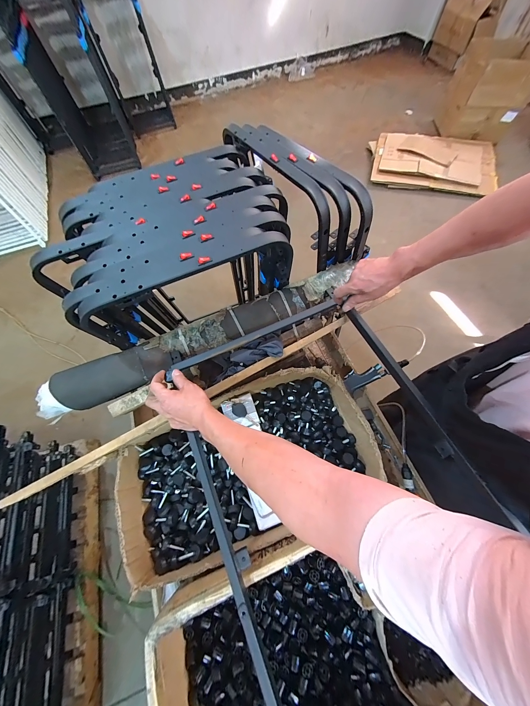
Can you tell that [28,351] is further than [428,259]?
Yes

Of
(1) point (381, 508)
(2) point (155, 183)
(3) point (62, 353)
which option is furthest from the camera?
(3) point (62, 353)

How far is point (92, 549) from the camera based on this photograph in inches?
42.43

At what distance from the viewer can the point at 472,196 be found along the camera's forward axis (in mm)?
1972

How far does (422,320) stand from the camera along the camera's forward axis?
1476 millimetres

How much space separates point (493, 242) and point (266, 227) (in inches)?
16.03

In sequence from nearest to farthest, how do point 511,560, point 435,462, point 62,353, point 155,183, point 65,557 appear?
point 511,560, point 435,462, point 155,183, point 65,557, point 62,353

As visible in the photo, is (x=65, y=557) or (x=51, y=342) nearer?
(x=65, y=557)

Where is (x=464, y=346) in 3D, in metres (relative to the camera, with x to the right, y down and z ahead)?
(1.273, -0.044, 1.465)

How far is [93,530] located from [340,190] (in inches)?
67.40

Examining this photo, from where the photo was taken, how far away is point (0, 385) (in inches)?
58.35

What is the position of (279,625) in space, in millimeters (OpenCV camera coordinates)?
(31, 575, 485)

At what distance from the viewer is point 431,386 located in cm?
54.0

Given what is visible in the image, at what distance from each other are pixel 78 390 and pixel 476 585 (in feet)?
2.493

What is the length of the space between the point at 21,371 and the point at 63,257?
1592 millimetres

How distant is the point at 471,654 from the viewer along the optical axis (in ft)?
0.501

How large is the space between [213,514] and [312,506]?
25.6 cm

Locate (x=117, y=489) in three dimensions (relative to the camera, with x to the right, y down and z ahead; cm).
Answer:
(-33.4, 30.9, 52.2)

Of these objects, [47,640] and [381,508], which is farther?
[47,640]

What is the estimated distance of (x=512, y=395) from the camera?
286 millimetres

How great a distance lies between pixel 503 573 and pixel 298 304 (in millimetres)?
552

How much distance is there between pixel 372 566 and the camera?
0.689 feet

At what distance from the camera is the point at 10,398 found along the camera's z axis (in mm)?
1425
